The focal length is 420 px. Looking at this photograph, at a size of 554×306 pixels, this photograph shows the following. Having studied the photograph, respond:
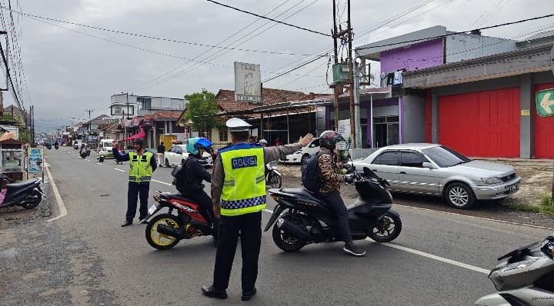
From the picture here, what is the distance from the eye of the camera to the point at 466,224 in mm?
7676

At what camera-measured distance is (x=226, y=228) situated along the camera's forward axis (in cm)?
417

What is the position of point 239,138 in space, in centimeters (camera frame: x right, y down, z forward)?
(-38, -14, 422)

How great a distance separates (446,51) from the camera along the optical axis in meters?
23.1

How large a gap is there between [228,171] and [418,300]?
2246 millimetres

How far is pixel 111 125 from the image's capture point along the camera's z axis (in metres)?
75.2

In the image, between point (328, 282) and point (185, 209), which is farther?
point (185, 209)

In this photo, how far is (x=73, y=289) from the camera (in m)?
4.61

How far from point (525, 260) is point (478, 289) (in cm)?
166

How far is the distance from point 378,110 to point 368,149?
6262mm

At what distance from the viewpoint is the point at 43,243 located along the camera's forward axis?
22.4 ft

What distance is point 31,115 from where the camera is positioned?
67.2 m

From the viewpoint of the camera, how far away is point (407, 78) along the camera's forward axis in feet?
69.6

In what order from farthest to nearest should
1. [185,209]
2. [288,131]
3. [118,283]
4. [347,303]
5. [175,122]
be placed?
1. [175,122]
2. [288,131]
3. [185,209]
4. [118,283]
5. [347,303]

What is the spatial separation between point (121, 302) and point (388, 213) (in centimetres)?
379

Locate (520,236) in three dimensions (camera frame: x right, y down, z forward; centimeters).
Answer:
(390, 134, 671)

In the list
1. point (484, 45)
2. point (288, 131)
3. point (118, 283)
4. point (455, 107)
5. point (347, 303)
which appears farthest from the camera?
point (288, 131)

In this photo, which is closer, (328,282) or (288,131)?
(328,282)

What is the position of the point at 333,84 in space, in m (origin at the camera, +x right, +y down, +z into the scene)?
(2.54, -3.09, 18.81)

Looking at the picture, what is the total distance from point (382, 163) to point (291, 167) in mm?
10908

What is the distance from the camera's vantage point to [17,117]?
2234 inches

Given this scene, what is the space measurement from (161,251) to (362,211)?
2.96 m

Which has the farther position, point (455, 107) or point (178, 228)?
point (455, 107)
